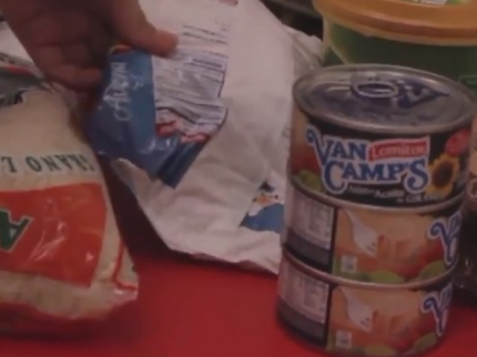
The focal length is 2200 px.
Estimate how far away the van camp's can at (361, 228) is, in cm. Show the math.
Opposite edges: (282, 232), (457, 242)
Actual size ≈ 8.1 cm
Size in the image = √((457 − 282)² + (242 − 232)²) = 175 px
Depth = focal length × actual size ÷ size in the image = 2200 × 8.1 ÷ 175 = 101.8 cm
